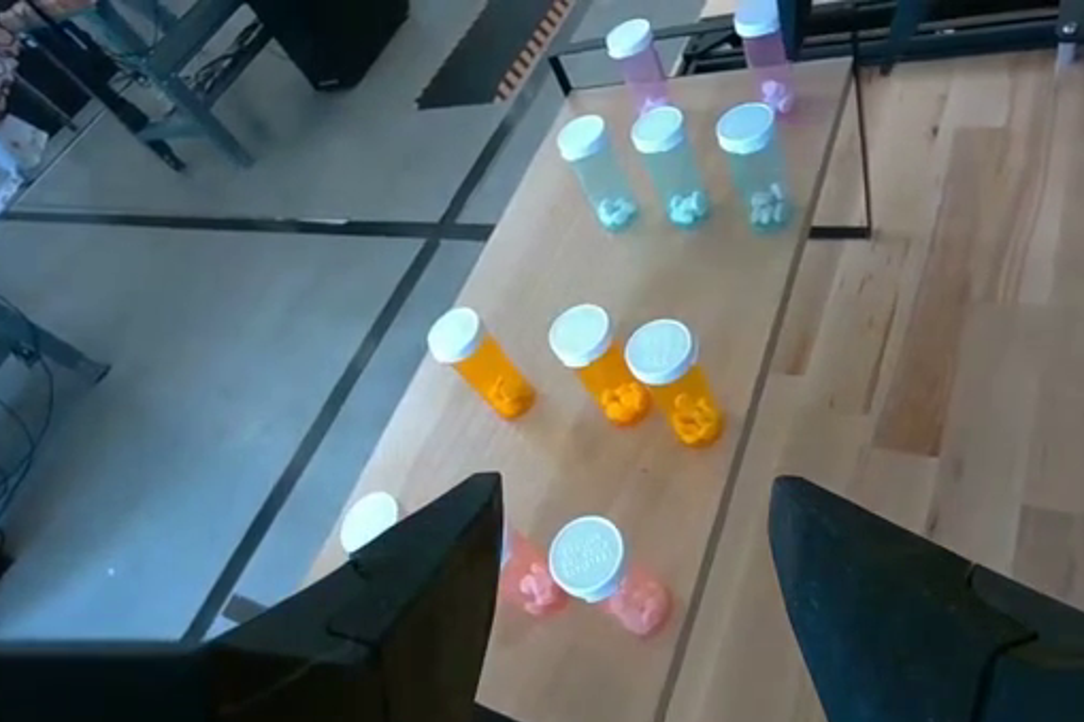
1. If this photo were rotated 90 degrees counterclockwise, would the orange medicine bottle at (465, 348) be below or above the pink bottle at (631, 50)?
Below.
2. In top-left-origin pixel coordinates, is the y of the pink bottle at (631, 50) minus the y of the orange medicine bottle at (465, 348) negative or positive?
Negative.
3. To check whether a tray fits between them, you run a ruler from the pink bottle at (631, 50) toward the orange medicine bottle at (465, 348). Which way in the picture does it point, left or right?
Left.
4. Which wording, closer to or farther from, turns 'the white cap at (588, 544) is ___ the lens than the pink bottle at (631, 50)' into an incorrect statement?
Farther from.
